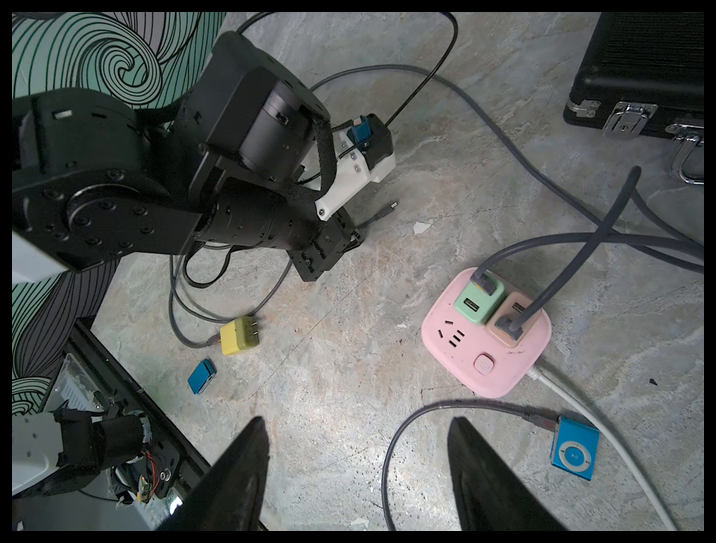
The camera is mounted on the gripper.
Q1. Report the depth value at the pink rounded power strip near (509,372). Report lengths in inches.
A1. 10.6

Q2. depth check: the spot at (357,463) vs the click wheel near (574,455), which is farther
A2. spot at (357,463)

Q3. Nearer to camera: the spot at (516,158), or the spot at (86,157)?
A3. spot at (86,157)

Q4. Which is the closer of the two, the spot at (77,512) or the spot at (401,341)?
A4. spot at (401,341)

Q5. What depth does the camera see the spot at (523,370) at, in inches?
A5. 10.5

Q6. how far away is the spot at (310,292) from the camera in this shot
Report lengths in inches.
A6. 15.5

